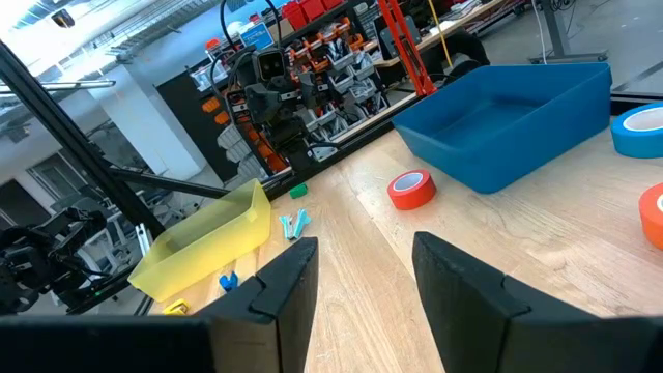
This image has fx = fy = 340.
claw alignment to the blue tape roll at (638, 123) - 28.4cm right; 0.0cm up.
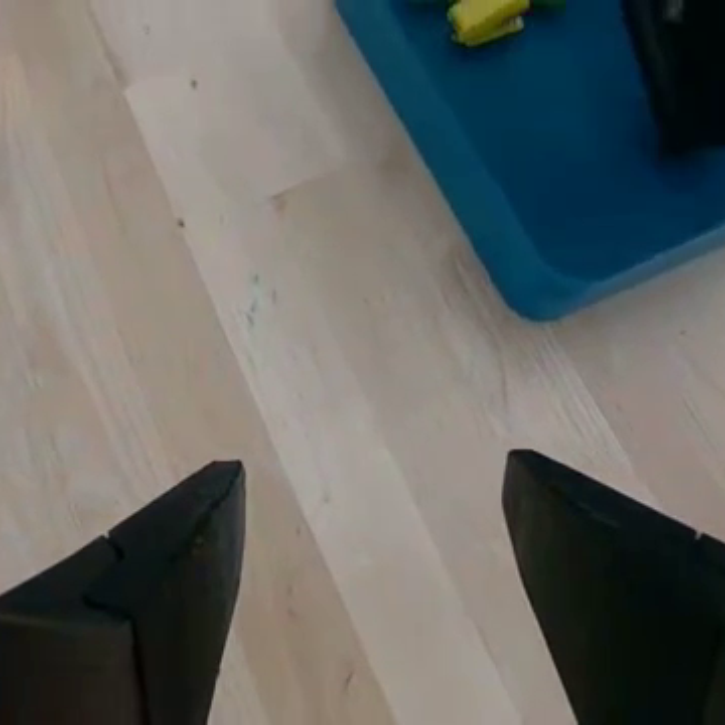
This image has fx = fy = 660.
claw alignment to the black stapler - 16.5cm right; 8.8cm up.
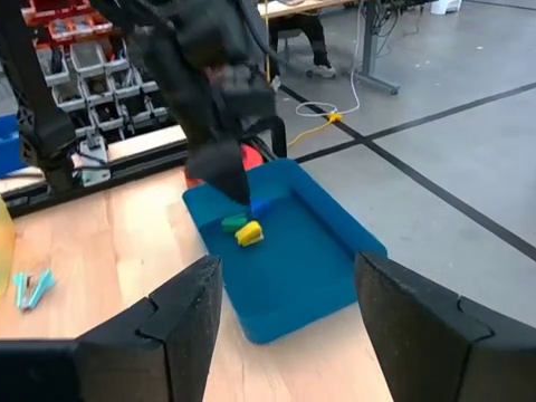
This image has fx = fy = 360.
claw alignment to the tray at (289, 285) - 3.7cm right; 21.0cm down.
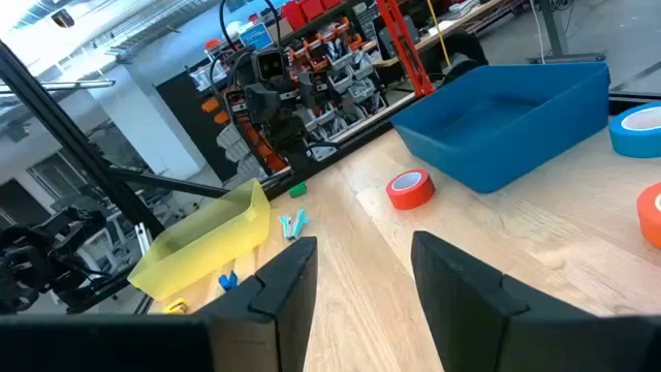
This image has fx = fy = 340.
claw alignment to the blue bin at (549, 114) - 21.8cm right; 0.5cm up.
